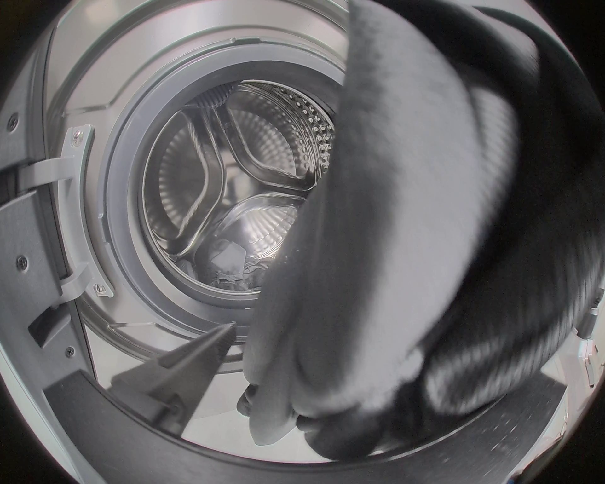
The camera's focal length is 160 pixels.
1. How far away does the point at x=241, y=303 sit from the point where this was shot? Roughly is fine. Don't use digits.
Twenty-three centimetres
2. Estimate the depth separation of the point at x=256, y=161 relative to the point at x=215, y=129. Roughly is fine. Don't use digits.
Eight centimetres
3. What's the range from the camera to the point at x=216, y=173? Roughly is fine. Don't use digits.
Thirty-two centimetres
4. Let me know whether the point at x=221, y=258 is farther from the camera than 20 centimetres. Write 1 for yes and 0 for no.
1
5. How far apart are the point at x=216, y=173 and the point at x=241, y=303 in real space, point to point? Roughly is fine. Don't use digits.
Twenty-eight centimetres
6. The point at x=210, y=158 — depth? Roughly is fine. Don't use digits.
Thirty centimetres
